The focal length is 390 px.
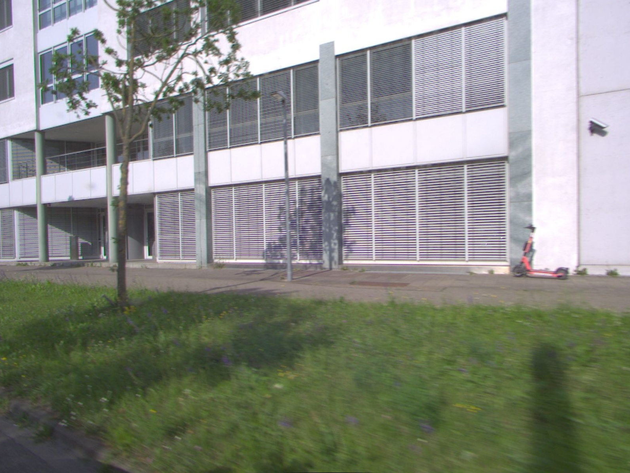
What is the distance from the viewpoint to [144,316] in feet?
20.0

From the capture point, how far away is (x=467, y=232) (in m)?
10.5

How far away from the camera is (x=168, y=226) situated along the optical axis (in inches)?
630

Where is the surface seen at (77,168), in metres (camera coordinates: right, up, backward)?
(-13.15, 3.60, -22.08)

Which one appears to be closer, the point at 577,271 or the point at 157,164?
the point at 577,271

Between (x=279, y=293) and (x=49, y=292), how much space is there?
5.30 meters

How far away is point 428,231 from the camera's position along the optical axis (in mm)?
11088

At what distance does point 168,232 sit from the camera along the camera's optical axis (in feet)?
52.8

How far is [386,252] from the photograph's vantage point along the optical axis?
1167 centimetres

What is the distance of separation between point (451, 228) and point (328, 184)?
3.92 metres

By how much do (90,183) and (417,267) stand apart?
1539 centimetres

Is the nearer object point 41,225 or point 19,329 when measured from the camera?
point 19,329

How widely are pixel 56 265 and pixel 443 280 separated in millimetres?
17339

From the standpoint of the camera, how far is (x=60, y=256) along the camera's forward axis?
72.0ft

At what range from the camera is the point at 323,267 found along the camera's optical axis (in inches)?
483

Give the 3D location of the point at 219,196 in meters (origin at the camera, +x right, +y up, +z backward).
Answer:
(-3.57, 1.45, -14.71)

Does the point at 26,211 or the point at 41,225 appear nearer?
the point at 41,225

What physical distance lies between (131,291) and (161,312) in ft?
7.19

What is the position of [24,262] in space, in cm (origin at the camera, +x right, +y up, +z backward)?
(-1464, -126, -2007)

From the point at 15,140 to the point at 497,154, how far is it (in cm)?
2383

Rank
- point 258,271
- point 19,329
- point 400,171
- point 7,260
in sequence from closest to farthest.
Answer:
point 19,329, point 400,171, point 258,271, point 7,260

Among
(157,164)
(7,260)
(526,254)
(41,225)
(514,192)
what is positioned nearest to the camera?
(526,254)

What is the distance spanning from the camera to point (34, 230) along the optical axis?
70.8ft
